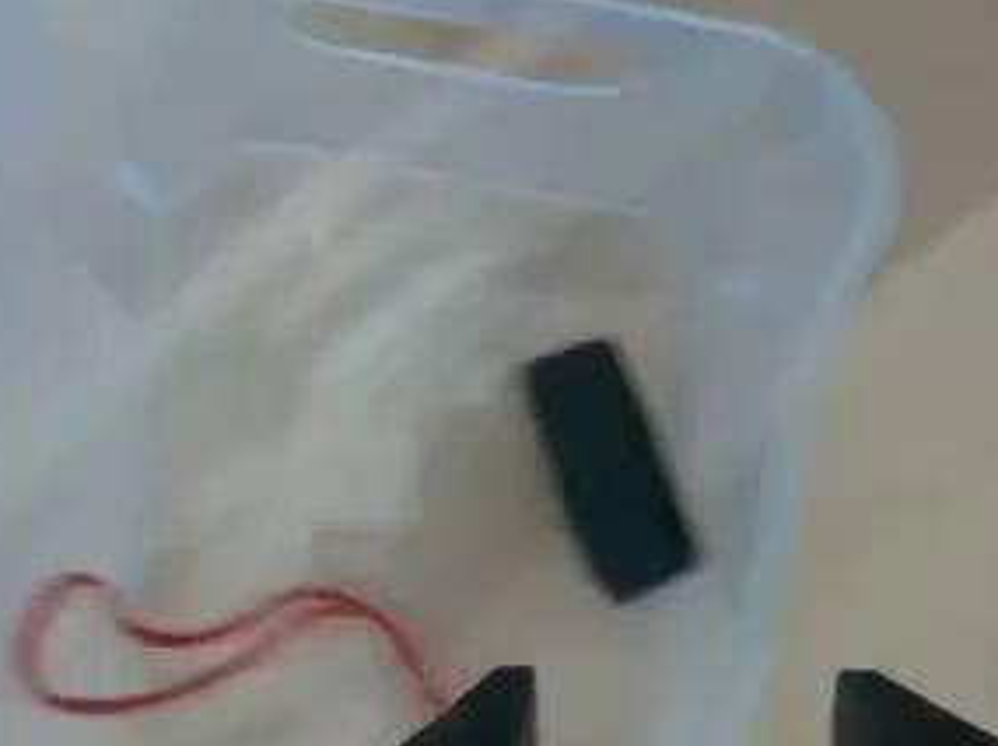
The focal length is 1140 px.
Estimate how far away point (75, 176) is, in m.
0.24
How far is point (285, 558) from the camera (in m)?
0.24
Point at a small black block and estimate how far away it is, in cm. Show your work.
Pixel: (600, 443)
Endpoints: (564, 348), (652, 588)
Apparent size = √((652 − 564)² + (588 − 348)²) = 256 px
Real size ≈ 5.2 cm
Depth = focal length × real size / apparent size = 1140 × 5.2 / 256 = 23.2 cm
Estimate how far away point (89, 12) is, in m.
0.23
